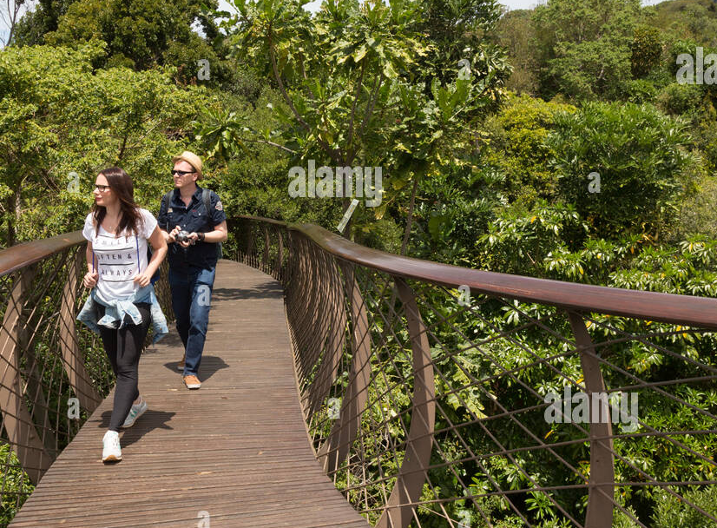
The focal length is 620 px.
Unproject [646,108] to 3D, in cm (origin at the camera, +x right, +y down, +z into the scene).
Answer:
(663, -361, 1440)

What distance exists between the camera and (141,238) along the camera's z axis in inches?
116

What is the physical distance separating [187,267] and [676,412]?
10.4 m

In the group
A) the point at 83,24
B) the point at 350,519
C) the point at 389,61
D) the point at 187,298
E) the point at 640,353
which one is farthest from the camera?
the point at 83,24

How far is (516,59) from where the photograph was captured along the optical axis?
37.5 m

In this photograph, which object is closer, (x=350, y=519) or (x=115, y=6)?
(x=350, y=519)

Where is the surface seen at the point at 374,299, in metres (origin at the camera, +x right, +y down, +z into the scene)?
(0.07, 0.16, 2.99)

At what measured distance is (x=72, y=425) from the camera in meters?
4.24

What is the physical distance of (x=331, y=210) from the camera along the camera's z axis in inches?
588

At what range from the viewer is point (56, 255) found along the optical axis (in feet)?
11.8

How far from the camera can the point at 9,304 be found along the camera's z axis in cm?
268

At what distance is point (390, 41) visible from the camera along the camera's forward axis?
7.07 meters

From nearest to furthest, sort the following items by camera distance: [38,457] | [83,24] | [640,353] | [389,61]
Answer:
[38,457] → [389,61] → [640,353] → [83,24]

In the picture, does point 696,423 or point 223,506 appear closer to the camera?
point 223,506

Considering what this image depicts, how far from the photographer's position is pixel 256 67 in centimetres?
816

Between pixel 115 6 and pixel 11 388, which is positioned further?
pixel 115 6

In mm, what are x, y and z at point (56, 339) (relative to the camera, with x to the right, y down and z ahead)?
(-1711, 422, 3496)

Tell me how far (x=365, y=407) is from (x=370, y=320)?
1.39 ft

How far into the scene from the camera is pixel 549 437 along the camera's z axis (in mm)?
11238

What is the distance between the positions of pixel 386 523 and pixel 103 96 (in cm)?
908

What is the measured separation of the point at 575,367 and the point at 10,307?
975 centimetres

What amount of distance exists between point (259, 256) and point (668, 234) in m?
10.5

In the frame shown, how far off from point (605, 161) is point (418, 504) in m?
13.0
